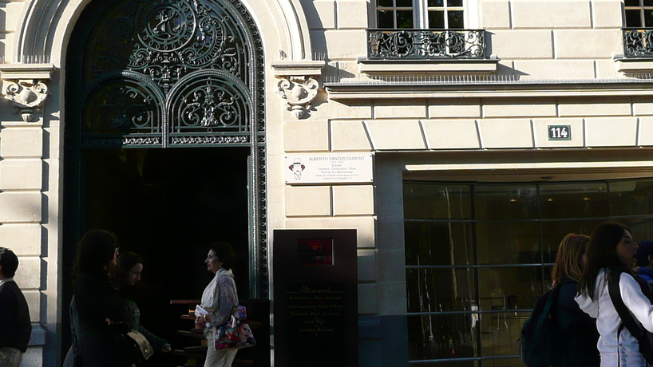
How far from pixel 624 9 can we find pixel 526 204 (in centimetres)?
313

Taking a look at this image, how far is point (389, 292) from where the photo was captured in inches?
488

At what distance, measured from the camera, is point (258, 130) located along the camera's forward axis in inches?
503

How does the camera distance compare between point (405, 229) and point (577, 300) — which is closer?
point (577, 300)

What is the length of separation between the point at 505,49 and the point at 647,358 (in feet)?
26.4

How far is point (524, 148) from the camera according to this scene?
12650mm

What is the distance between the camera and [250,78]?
1290 cm

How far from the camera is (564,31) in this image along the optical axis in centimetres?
1281

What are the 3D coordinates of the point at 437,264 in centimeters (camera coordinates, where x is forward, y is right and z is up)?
(1305, 156, -114)

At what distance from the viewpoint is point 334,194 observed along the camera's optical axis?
40.5 feet

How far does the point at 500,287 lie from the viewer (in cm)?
1337

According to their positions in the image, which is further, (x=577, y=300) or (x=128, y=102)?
(x=128, y=102)

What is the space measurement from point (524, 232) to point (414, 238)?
1.76 metres

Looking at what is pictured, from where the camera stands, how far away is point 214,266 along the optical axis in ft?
29.6

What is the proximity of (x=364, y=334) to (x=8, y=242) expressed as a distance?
4.83 m

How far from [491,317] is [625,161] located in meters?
2.91

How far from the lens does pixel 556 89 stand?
1256 cm

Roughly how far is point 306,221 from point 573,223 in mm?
4157

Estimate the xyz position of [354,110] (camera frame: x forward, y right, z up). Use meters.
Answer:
(12.48, 0.39, 1.00)

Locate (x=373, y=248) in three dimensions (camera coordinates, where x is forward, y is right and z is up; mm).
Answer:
(12282, 633, -864)
